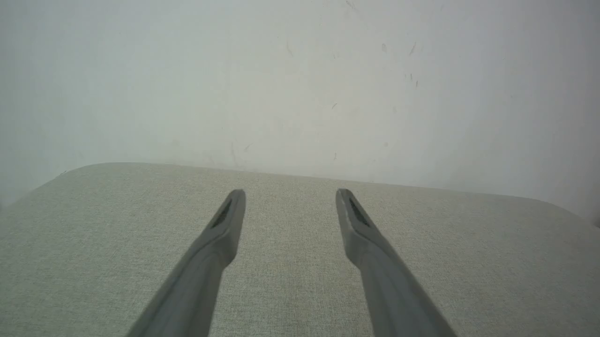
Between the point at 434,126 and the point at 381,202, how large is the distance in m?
0.33

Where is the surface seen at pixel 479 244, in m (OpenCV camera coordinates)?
(0.244, 0.112, 0.302)

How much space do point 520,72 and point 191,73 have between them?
30.01 inches

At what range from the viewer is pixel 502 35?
0.49 m

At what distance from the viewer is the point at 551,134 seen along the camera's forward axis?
600mm

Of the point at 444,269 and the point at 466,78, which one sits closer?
the point at 444,269

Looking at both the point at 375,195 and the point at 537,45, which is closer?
the point at 375,195

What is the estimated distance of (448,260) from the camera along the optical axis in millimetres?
272

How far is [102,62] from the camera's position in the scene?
1.576ft

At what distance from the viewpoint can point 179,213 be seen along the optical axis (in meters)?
0.32

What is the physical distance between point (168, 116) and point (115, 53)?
163mm

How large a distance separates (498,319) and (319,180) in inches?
11.50

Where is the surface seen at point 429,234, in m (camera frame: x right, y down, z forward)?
(0.180, 0.100, 0.313)

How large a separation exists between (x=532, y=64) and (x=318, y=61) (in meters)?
0.51

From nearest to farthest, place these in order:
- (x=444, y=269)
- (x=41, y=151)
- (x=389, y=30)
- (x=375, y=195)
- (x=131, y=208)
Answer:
1. (x=444, y=269)
2. (x=131, y=208)
3. (x=375, y=195)
4. (x=389, y=30)
5. (x=41, y=151)

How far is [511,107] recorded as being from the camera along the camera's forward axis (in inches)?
22.12

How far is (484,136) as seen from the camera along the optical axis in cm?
59.5

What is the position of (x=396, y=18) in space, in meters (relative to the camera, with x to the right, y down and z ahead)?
(0.201, -0.295, 0.466)

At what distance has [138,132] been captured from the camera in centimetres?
55.5

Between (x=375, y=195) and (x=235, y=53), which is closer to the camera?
(x=375, y=195)

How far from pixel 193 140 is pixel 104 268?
0.38 m

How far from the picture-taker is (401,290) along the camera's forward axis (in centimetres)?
6.2

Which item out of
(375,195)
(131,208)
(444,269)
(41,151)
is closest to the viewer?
(444,269)
